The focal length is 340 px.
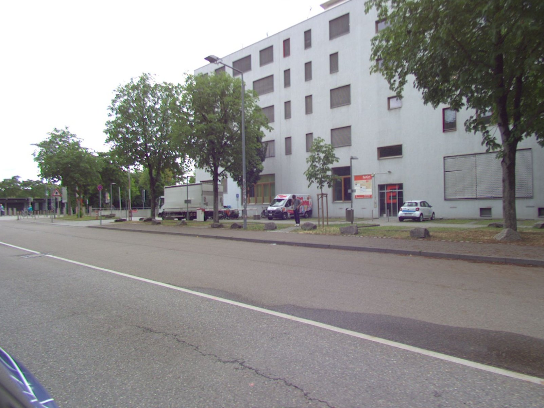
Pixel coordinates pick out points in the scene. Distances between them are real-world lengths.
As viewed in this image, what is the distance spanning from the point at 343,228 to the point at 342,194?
22.0 m

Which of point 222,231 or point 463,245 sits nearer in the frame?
point 463,245

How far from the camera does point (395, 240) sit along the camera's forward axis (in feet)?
36.2

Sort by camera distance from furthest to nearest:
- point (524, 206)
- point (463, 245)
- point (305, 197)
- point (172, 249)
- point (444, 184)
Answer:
point (305, 197) > point (444, 184) > point (524, 206) > point (172, 249) > point (463, 245)

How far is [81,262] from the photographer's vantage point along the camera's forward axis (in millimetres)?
9428

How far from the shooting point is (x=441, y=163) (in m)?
26.8

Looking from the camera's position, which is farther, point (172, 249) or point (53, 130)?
point (53, 130)

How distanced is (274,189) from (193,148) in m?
17.0

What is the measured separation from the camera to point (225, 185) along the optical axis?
44830 millimetres

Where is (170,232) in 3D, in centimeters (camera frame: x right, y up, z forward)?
(-524, -145, 1783)

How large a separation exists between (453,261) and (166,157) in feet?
74.6

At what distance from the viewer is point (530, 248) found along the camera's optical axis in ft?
27.8

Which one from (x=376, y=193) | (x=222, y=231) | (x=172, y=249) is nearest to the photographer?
(x=172, y=249)

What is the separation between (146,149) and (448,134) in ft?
79.1

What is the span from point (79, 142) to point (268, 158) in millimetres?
24224

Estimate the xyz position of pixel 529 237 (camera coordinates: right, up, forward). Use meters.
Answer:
(7.82, -0.99, 9.95)

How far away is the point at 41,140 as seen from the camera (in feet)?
140

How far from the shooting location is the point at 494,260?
775 cm

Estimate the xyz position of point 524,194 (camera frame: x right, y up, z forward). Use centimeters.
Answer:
(1794, 64, 2325)

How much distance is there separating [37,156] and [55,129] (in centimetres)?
402

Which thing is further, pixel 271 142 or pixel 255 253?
pixel 271 142

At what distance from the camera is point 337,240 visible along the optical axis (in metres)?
11.7

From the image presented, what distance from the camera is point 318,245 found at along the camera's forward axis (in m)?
11.4
